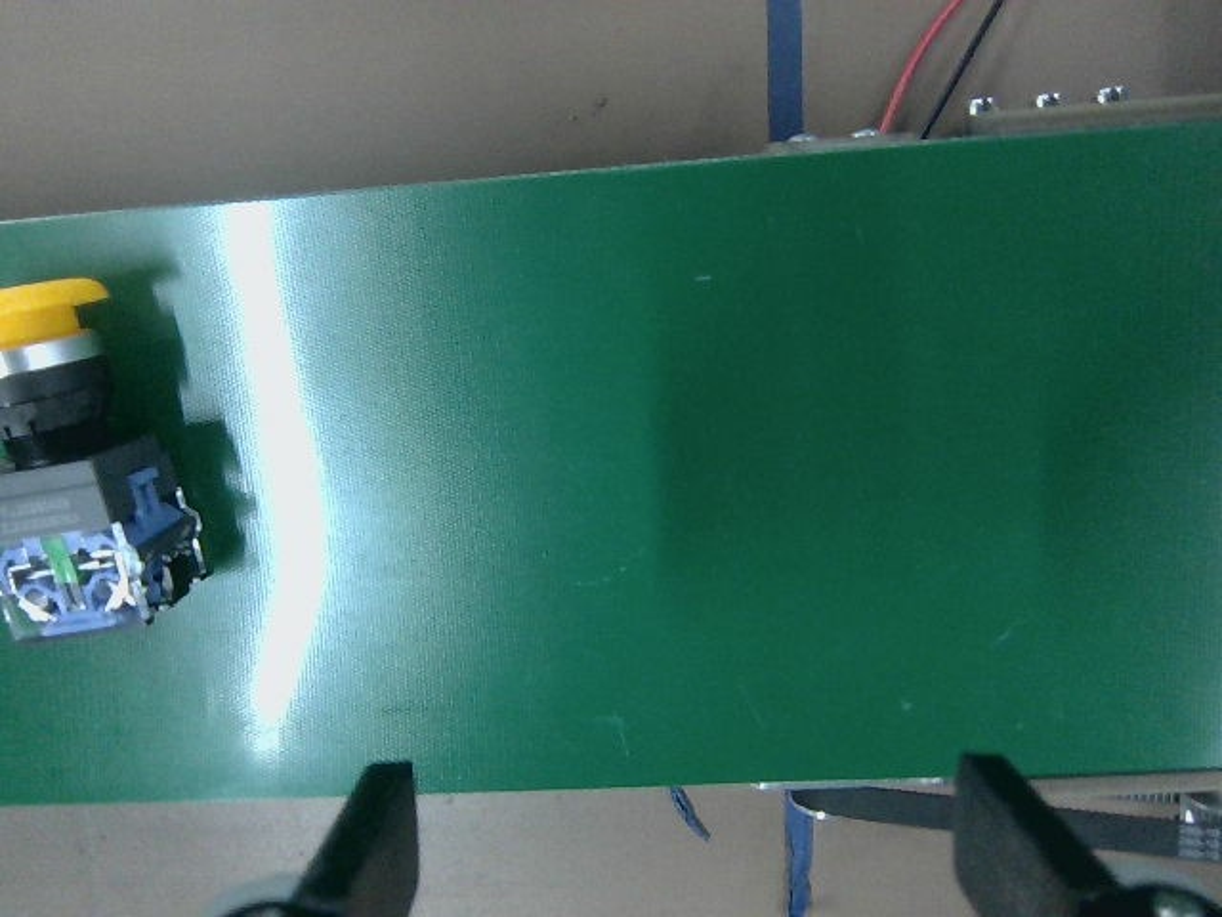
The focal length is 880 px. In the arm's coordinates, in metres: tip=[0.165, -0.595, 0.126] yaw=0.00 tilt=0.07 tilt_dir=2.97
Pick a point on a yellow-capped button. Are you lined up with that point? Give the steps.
Yellow-capped button: at (35, 310)
Where the gripper would land: (682, 678)
Gap right in the picture ≈ -0.141 m
Gap up in the picture ≈ 0.090 m
Picture right, in the arm's axes = (cos(yaw), sin(yaw)) = (cos(0.00), sin(0.00)) = (1.000, 0.000)
Picture up, in the arm's axes = (-sin(yaw), cos(yaw)) = (0.000, 1.000)
Move = gap right × picture right + gap up × picture up = -0.141 × (1.000, 0.000) + 0.090 × (0.000, 1.000) = (-0.141, 0.090) m
Goal = tip + move = (0.165, -0.595) + (-0.141, 0.090) = (0.024, -0.505) m
Distance to move = √((-0.141)² + 0.090²) = 0.167 m
Lined up (within 0.02 m)? 0.167 ≥ 0.02, so no
